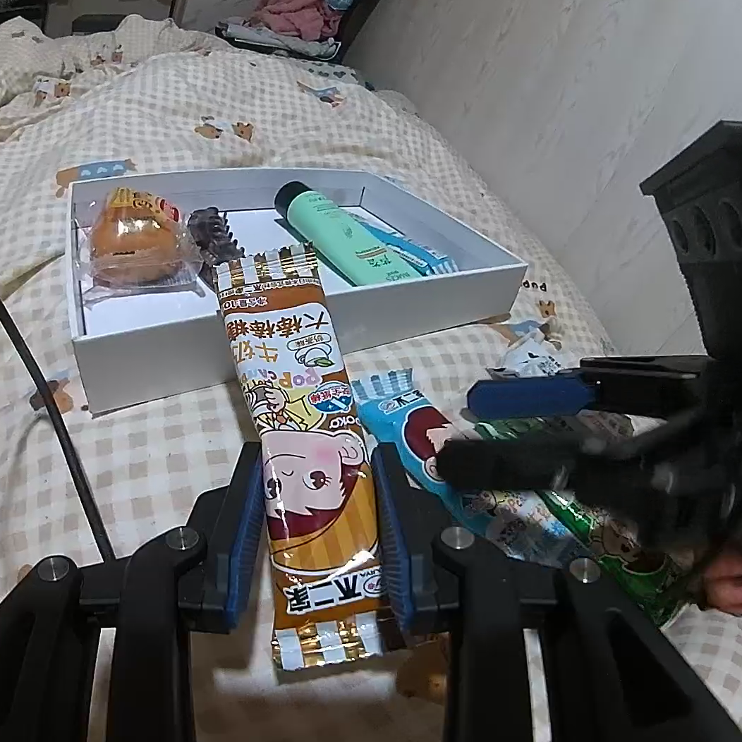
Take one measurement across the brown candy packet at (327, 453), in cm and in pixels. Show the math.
Physical span ≈ 2.9 cm
Endpoints: (262, 464), (368, 447)
Span in the image = √((368 - 262)² + (464 - 447)²) = 107 px
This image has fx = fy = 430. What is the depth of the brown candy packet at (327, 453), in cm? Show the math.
Distance from the camera = focal length · physical span / span in the image = 430 · 2.9 / 107 = 11.7 cm
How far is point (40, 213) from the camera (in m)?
0.275
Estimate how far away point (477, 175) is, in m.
0.888
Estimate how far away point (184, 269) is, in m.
0.234
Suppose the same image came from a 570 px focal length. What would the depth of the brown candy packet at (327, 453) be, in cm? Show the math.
Distance from the camera = focal length · physical span / span in the image = 570 · 2.9 / 107 = 15.4 cm
